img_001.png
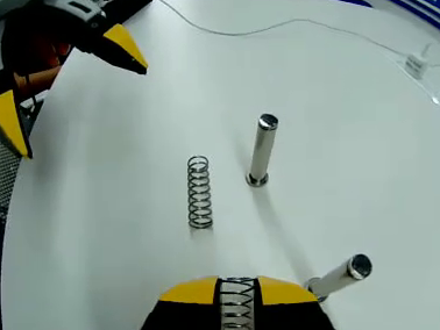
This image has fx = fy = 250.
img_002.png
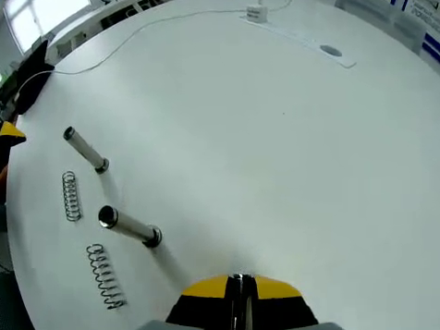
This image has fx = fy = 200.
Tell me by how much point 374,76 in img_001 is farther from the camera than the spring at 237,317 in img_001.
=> 7.0 in
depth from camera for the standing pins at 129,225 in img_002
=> 3.8 in
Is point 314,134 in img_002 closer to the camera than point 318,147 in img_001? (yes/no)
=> yes
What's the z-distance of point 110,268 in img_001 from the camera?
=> 5.5 in
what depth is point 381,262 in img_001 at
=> 5.4 in
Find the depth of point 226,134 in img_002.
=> 6.8 in
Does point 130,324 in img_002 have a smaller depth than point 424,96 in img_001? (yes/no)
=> yes
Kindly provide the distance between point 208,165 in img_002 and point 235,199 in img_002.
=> 1.4 in
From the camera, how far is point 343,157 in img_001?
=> 7.8 in
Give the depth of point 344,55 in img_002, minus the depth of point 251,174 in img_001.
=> 3.0 in
